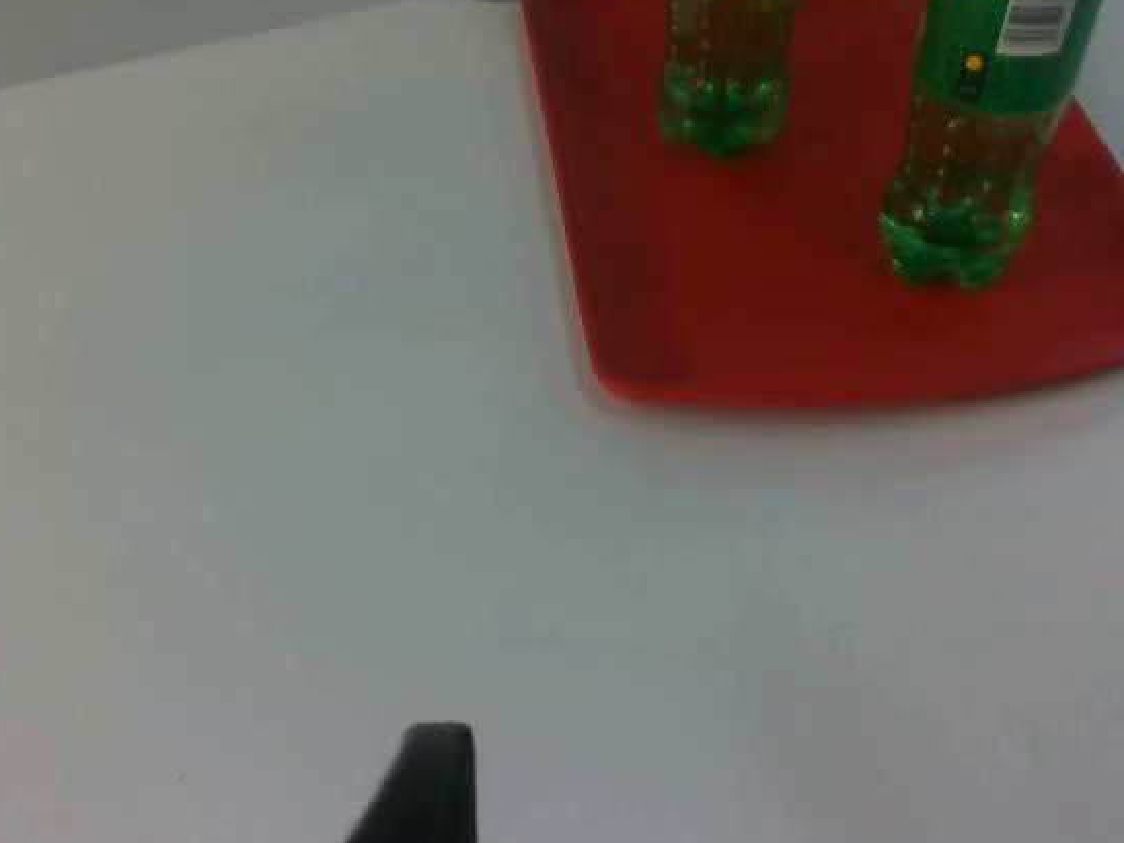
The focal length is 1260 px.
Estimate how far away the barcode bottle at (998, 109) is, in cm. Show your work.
Physical size ≈ 5.7 cm
Opposite edges: (911, 88), (1056, 124)
Size in pixels = √((1056 − 911)² + (124 − 88)²) = 149 px
Depth = focal length × physical size ÷ size in pixels = 1260 × 5.7 ÷ 149 = 48.2 cm
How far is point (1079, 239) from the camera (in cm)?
56.9
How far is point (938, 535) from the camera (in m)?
0.477
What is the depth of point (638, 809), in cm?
41.5
